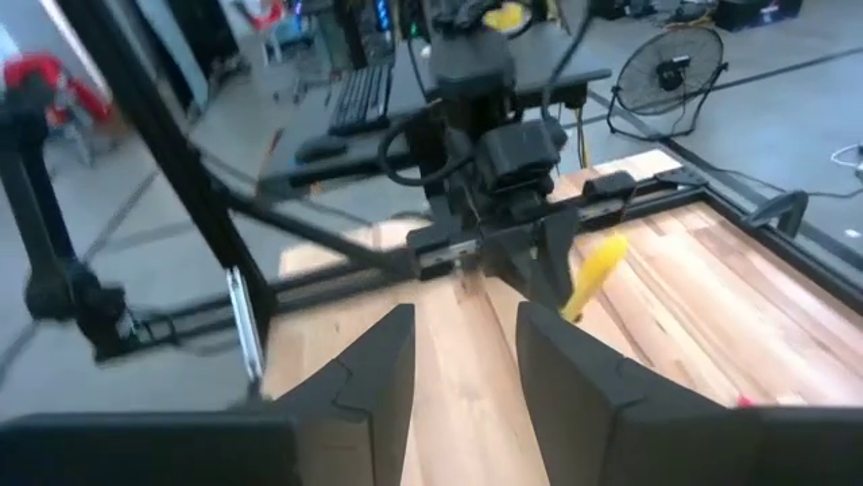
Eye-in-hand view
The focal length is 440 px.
Is the yellow marker at pixel (598,267) left or right of the gripper, and by how much? Roughly is fine.

0.08 meters to the right

What forward distance along the approach axis separates the fingertips from the yellow marker at pixel (598,267)? Roughly is fine.

0.11 meters

